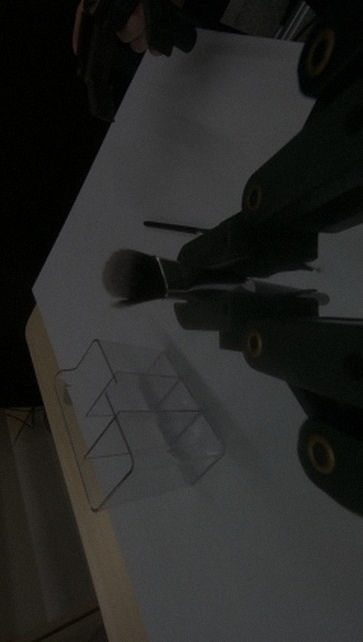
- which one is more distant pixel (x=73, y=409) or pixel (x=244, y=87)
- That would be pixel (x=244, y=87).
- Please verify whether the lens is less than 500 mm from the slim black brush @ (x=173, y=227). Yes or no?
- Yes
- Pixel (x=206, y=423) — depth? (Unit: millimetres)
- Roughly 293 mm.
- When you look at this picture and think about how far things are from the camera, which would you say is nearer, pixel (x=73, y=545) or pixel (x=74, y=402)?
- That's pixel (x=74, y=402).
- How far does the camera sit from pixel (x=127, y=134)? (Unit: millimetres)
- Somewhere near 496 mm.
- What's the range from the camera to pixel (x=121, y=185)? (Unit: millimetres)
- About 481 mm from the camera.
